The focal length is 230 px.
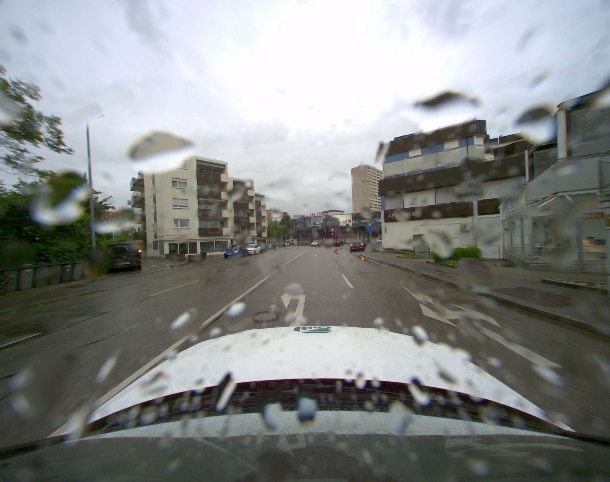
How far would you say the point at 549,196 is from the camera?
426 inches

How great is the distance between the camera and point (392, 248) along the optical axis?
29.0 m

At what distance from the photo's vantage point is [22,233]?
9.76 meters

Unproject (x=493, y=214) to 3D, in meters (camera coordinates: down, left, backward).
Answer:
(-2.63, -19.26, -23.88)

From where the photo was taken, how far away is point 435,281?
822 cm

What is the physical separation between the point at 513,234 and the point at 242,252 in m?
24.2

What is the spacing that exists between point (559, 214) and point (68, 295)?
60.8ft

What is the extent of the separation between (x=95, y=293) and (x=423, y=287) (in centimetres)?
1163

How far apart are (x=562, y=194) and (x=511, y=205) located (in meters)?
2.65

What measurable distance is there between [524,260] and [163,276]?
1806cm

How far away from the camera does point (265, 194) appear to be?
2428 inches

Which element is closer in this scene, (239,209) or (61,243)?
(61,243)

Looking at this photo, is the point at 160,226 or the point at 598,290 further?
the point at 160,226

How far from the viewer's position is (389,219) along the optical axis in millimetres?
29584

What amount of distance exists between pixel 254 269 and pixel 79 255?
991cm

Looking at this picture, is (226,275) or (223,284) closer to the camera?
(223,284)

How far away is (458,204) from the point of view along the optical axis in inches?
1001

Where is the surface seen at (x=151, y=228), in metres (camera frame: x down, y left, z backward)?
(-1.70, 25.24, -36.42)

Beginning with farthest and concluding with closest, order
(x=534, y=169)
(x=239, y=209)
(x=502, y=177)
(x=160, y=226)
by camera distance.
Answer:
(x=239, y=209) → (x=160, y=226) → (x=502, y=177) → (x=534, y=169)

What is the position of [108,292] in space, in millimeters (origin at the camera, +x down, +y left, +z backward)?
(1941, 7468, -8489)

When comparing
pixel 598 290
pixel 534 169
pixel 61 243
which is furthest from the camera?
pixel 534 169

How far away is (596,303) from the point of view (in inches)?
180

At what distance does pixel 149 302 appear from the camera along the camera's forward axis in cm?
652
